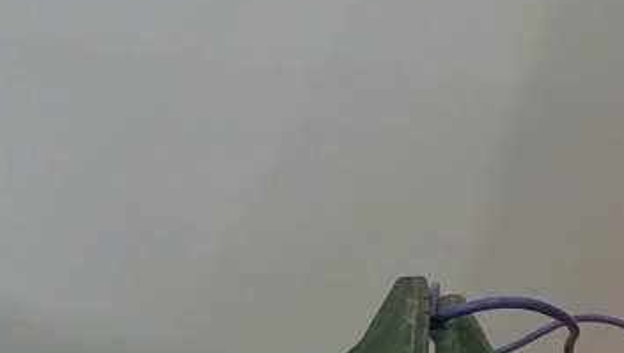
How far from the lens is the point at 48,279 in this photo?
0.614 m

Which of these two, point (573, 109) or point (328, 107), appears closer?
point (328, 107)

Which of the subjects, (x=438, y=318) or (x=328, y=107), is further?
(x=328, y=107)

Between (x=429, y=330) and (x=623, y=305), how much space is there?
74.6 centimetres

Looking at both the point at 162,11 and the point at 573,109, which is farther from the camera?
the point at 573,109

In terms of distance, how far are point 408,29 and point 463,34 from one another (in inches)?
2.04

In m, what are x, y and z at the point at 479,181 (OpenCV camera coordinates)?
(0.156, 0.005, 0.697)

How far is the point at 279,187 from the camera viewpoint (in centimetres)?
64.5

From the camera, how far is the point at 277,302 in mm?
672

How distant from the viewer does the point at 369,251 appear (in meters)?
0.683

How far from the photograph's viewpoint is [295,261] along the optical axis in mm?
667

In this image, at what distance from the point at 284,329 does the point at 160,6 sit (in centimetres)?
28.6

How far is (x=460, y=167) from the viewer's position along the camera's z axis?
68.8 centimetres

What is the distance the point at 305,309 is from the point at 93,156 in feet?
0.717

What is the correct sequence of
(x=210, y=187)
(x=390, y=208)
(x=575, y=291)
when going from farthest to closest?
(x=575, y=291), (x=390, y=208), (x=210, y=187)

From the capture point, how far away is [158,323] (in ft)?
2.122

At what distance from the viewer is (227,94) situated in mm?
616

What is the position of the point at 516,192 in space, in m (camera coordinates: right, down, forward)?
(0.196, 0.015, 0.710)

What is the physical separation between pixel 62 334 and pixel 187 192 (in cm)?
14.5

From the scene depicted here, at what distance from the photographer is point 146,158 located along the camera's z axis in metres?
0.611

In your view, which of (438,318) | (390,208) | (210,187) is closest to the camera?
(438,318)

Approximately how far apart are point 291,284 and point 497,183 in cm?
21.1

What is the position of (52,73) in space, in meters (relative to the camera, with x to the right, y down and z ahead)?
(-0.179, -0.071, 0.577)
